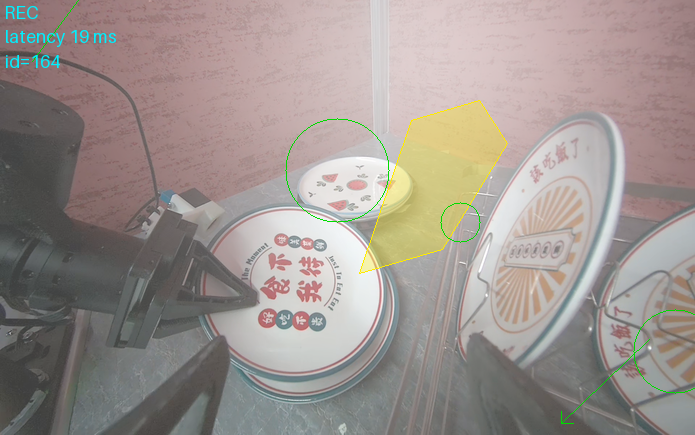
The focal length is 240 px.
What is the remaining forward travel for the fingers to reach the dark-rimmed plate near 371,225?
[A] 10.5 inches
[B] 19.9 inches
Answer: [A]
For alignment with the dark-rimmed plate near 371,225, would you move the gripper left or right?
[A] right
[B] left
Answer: [A]
